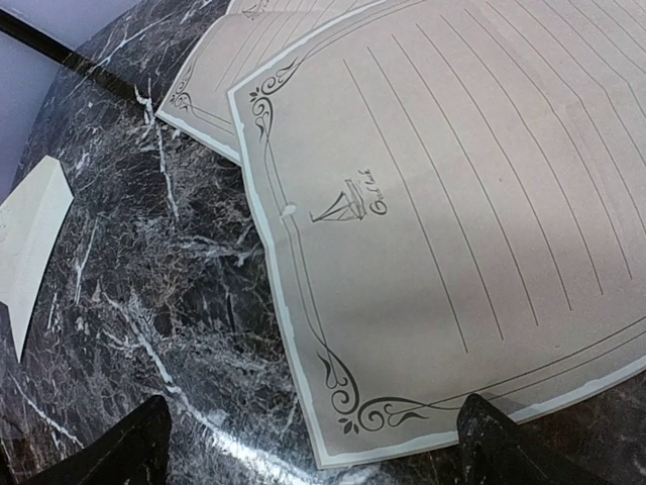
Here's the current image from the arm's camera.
estimated 3D distance, the point at column 494, row 399 to the point at column 87, row 14 (centimeters): 70.0
the point at column 334, row 43 distance to camera (centimeters): 15.3
proximity winner the point at column 45, row 349 vs the point at column 588, row 273: point at column 588, row 273
farther from camera (the point at column 494, row 399 vs the point at column 375, row 65): point at column 375, row 65
real distance the point at column 375, row 65 to the point at column 334, row 43 (centimeters): 3.0
